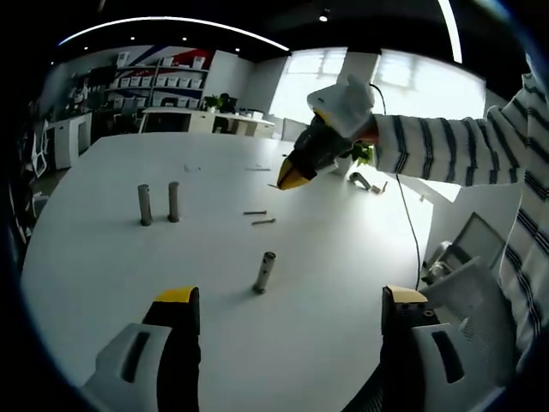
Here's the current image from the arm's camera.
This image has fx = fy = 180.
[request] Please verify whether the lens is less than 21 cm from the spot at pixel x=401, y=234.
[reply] no
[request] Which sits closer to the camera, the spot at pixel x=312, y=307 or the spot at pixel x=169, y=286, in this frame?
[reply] spot at pixel x=169, y=286
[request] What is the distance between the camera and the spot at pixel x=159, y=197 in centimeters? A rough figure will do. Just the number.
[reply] 31
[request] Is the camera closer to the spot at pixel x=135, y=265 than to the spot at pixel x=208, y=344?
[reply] no
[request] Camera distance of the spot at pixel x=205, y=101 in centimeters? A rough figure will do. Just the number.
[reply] 265
